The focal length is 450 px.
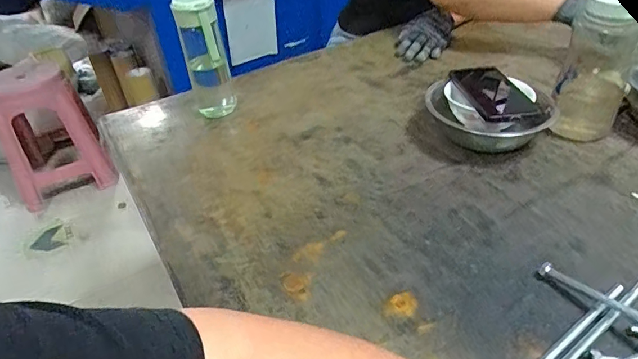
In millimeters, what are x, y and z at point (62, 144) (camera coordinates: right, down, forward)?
(-1065, -146, 1870)

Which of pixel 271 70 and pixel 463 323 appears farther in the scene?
pixel 271 70

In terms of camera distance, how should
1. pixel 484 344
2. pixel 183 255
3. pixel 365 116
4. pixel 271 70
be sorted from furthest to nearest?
pixel 271 70, pixel 365 116, pixel 183 255, pixel 484 344

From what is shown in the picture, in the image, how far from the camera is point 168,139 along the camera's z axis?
77.7cm

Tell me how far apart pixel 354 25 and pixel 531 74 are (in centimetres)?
54.8

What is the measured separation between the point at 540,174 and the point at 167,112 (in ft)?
2.10

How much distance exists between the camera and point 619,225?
1.766ft

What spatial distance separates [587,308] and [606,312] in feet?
0.05

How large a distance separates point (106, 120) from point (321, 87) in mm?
395

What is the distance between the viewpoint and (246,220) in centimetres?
58.5

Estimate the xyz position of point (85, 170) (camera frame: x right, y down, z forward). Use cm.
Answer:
(-97.7, -3.6, 188.4)

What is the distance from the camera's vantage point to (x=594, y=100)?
0.68 metres

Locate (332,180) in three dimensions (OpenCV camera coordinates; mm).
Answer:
(19, 1, 643)

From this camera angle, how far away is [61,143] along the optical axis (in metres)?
1.87

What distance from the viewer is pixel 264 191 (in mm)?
633

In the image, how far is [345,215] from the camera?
58.2cm

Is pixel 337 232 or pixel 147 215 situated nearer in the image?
pixel 337 232

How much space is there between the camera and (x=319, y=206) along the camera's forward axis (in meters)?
0.60

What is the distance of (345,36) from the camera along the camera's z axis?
1.25m

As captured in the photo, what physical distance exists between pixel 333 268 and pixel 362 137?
280 mm

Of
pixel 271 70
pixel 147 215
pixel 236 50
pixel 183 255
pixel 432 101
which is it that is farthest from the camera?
pixel 236 50

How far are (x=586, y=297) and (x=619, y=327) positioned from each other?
3.7 cm

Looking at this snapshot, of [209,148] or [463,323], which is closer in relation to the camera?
[463,323]
